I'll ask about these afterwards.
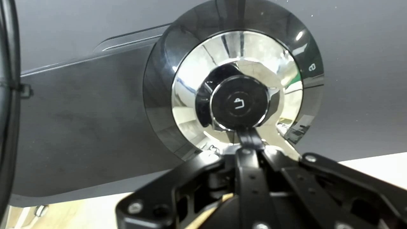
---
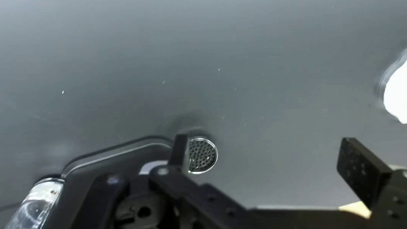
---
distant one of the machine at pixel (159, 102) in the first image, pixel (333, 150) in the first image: pixel (333, 150) in the first image
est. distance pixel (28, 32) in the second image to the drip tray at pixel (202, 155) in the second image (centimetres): 41.5
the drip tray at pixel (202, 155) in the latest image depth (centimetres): 63.7
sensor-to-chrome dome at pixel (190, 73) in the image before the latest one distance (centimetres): 16.0
